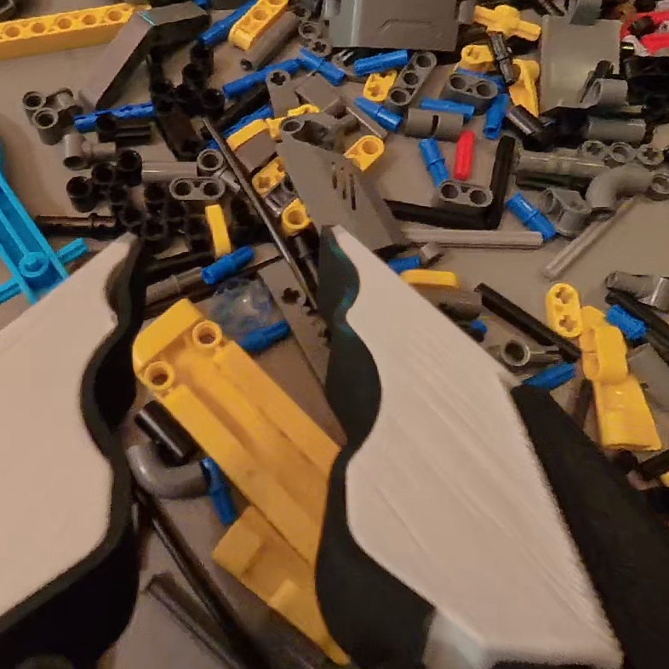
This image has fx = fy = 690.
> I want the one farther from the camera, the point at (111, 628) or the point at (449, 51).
The point at (449, 51)
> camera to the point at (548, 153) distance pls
0.208 m
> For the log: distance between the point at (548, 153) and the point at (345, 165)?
0.061 m
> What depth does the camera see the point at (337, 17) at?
0.212 m
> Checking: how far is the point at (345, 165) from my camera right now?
0.189 m
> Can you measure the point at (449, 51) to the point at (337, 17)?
0.038 m
